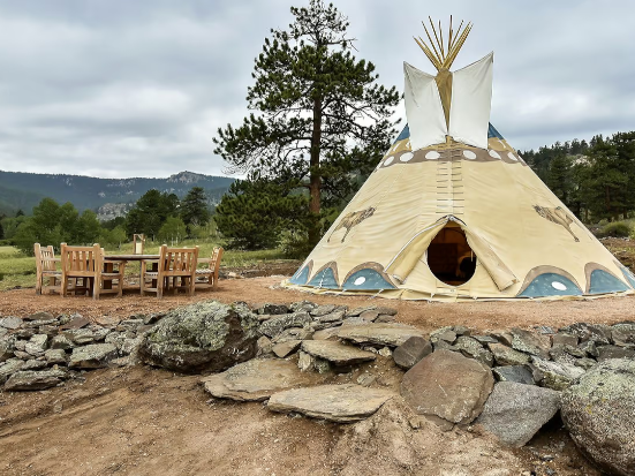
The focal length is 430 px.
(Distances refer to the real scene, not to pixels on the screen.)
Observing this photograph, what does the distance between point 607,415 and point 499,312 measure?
2892 millimetres

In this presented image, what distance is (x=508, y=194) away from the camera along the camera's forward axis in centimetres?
778

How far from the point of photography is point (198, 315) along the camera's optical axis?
14.5 ft

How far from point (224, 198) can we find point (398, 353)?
1221cm

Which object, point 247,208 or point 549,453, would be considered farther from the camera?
point 247,208

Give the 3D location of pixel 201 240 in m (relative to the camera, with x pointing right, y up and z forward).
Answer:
(-9.75, -0.19, 36.70)

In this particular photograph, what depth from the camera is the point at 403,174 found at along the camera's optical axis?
863 cm

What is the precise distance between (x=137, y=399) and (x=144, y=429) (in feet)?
1.90

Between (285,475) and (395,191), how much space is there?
21.6 ft

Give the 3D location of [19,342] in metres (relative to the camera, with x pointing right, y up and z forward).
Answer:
(-3.06, -1.08, 4.57)

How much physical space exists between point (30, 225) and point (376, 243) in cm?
3216

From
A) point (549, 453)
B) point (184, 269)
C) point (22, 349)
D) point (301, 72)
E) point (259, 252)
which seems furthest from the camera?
point (259, 252)

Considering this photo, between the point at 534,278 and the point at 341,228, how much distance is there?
12.1 ft

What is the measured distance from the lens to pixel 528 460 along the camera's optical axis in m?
2.46

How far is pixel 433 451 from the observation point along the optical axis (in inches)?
102

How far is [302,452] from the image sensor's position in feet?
8.68

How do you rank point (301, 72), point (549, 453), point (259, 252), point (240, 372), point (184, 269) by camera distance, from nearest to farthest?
point (549, 453), point (240, 372), point (184, 269), point (301, 72), point (259, 252)

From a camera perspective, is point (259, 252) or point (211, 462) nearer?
point (211, 462)

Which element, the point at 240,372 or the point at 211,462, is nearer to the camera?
the point at 211,462

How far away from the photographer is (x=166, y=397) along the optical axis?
3.61 m

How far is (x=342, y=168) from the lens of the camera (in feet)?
51.4

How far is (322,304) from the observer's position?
19.4 ft

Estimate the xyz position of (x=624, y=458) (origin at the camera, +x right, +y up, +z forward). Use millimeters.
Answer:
(1633, -1171, 2217)
